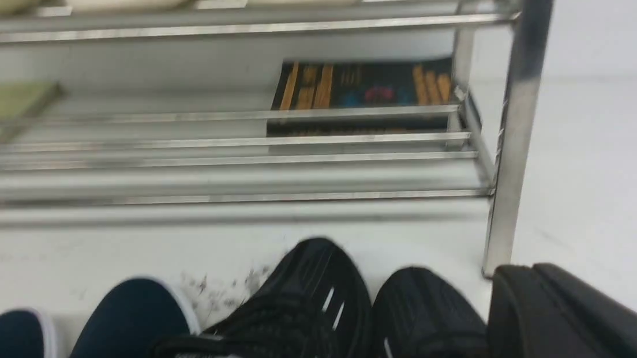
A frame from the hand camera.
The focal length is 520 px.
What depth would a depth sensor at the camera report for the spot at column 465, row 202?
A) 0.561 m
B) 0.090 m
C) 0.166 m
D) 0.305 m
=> A
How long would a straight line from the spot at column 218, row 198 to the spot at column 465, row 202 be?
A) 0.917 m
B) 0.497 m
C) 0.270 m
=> C
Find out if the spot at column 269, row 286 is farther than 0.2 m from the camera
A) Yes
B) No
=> A
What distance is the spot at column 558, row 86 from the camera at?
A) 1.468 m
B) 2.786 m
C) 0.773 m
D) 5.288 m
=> C
